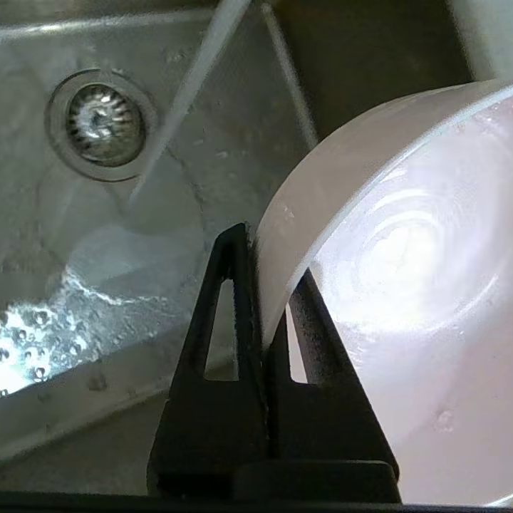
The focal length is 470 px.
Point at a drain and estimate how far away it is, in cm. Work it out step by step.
Position in the image: (100, 115)
Edges: (47, 107), (145, 140)
Size in the image = sqrt((145 - 47)**2 + (140 - 107)**2) = 103 px
Actual size ~ 10.0 cm
Depth = focal length * actual size / size in the image = 470 * 10.0 / 103 = 45.6 cm
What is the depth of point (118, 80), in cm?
48.4
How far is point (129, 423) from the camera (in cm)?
41.3
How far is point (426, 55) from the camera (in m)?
0.416
